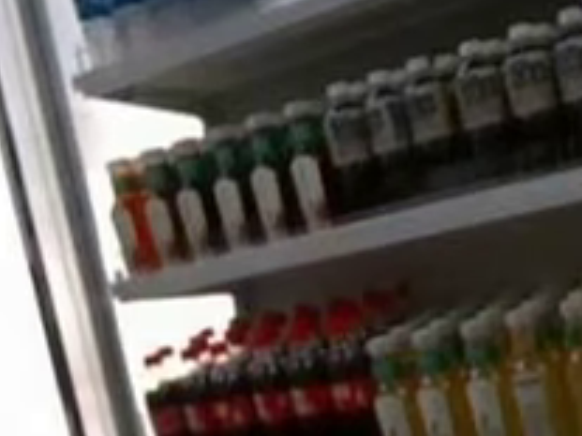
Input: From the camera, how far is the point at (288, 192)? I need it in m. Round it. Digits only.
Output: 1.44
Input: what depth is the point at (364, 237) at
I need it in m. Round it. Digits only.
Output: 1.29
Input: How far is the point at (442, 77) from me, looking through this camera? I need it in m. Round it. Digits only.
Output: 1.29
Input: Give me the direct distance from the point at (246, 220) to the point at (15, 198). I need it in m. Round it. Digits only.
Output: 0.36
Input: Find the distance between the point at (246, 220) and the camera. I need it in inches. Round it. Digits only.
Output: 58
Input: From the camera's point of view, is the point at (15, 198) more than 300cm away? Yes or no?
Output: No.
